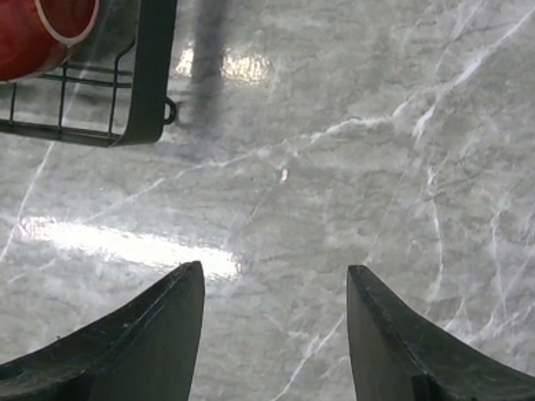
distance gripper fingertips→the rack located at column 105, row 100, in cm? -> 26.4 cm.
